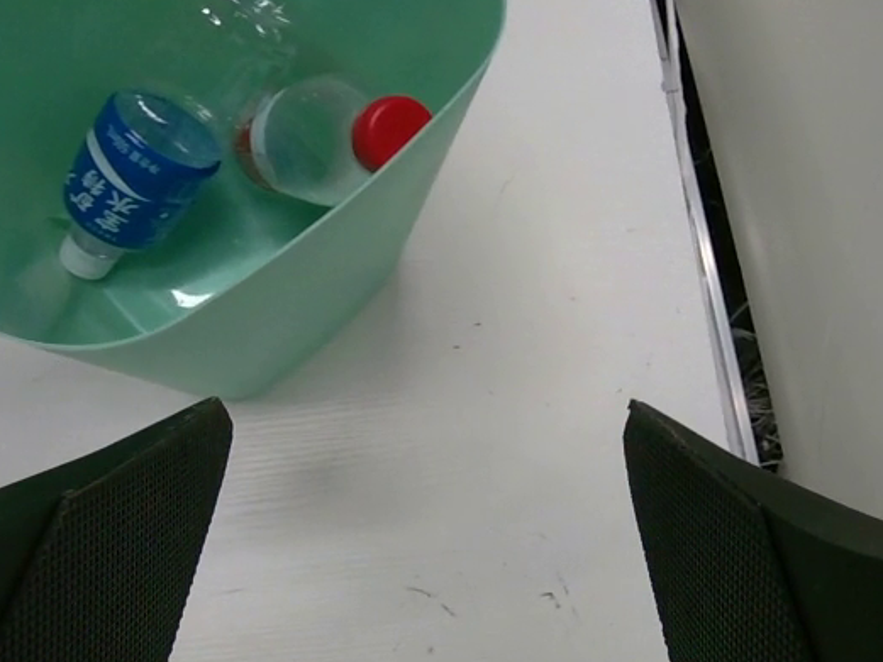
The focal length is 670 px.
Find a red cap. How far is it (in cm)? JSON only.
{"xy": [390, 122], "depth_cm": 25.2}
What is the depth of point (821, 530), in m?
0.080
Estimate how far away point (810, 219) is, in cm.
47.3
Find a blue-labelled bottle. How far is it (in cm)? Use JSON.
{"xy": [141, 165], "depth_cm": 33.7}
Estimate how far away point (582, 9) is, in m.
0.534
